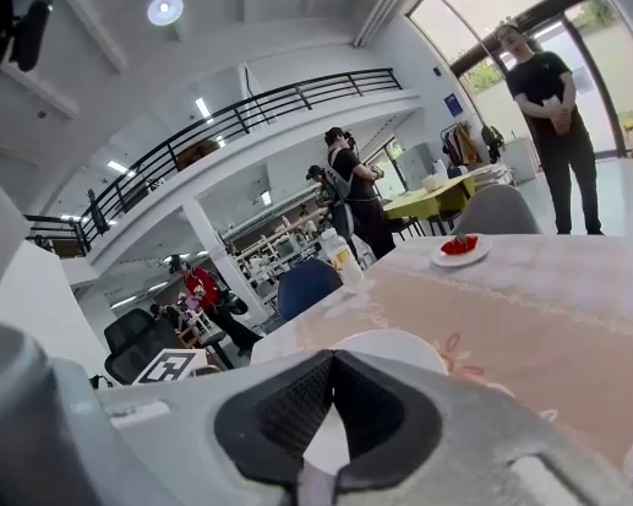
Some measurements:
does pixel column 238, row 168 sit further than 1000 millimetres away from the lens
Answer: yes
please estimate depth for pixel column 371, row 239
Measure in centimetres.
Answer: about 195.1 centimetres
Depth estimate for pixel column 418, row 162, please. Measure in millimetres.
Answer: about 3860 millimetres
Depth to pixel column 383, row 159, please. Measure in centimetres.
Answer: about 474.7 centimetres
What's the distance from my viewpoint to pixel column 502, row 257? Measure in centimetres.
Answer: about 26.3 centimetres
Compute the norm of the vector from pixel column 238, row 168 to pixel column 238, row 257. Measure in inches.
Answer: about 57.0 inches
